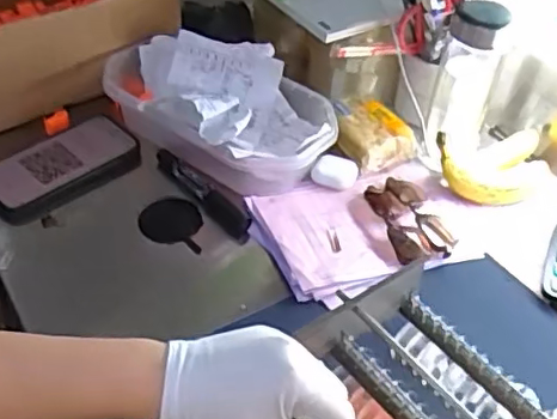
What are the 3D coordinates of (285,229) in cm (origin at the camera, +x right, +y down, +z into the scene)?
(0.7, 2.0, 69.4)

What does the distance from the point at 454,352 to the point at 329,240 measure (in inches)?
7.46

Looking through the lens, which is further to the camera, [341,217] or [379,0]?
[379,0]

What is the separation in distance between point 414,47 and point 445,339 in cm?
41.6

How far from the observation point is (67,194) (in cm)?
71.4

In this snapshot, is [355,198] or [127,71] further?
[127,71]

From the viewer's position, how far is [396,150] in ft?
2.565

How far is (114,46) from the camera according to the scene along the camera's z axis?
0.812m

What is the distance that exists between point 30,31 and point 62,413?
1.557ft

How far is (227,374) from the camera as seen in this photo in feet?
1.348

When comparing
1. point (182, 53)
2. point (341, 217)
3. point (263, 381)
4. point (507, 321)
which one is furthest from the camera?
point (182, 53)

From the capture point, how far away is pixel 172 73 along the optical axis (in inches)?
31.82

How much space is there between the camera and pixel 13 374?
0.403 meters

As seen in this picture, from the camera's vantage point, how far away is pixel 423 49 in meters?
0.834

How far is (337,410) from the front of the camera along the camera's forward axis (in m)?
0.413

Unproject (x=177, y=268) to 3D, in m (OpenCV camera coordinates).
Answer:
(-0.181, 0.106, 1.253)

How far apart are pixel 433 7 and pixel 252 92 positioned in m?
0.225

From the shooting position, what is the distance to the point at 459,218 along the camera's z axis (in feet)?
2.526

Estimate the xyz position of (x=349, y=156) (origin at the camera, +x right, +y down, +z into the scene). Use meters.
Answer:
(0.080, -0.060, 0.776)

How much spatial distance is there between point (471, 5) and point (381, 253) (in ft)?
0.888

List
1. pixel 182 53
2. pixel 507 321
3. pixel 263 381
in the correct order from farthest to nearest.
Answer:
pixel 182 53
pixel 507 321
pixel 263 381

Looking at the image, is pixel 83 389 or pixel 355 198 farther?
pixel 355 198

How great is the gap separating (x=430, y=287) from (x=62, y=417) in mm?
387
